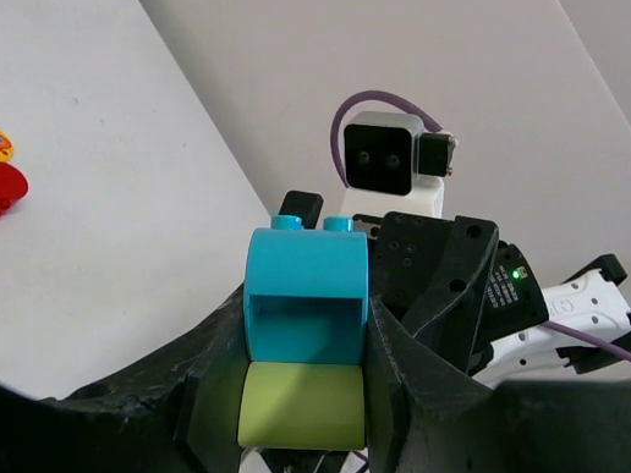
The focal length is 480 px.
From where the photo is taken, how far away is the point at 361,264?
0.415 feet

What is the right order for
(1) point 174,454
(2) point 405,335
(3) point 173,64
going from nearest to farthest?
1. (1) point 174,454
2. (2) point 405,335
3. (3) point 173,64

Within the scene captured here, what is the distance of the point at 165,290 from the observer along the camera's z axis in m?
0.558

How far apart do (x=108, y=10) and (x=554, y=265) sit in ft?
2.655

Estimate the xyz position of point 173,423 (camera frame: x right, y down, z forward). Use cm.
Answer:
(-2.1, 2.8, 7.0)

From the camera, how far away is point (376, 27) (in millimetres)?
771

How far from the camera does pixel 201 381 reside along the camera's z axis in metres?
0.083

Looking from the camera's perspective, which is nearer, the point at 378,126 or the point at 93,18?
the point at 378,126

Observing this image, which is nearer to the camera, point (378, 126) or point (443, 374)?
point (443, 374)

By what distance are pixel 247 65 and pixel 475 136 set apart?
41.6 centimetres

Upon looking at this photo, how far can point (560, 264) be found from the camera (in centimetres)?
73.6

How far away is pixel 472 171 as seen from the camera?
75.9 centimetres

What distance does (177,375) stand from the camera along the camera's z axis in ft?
0.275

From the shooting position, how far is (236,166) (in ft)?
2.812

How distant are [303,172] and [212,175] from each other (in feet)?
0.572

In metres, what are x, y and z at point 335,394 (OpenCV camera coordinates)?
(0.005, 0.040, 0.122)

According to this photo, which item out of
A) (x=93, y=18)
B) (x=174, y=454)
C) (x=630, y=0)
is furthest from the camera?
(x=93, y=18)

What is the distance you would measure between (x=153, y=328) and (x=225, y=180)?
344 mm

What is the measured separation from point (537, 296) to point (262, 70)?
2.269 feet

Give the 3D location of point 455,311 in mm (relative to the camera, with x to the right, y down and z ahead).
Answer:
(67, 36, 226)

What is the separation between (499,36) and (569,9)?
3.73 inches

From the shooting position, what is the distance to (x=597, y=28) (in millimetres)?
657
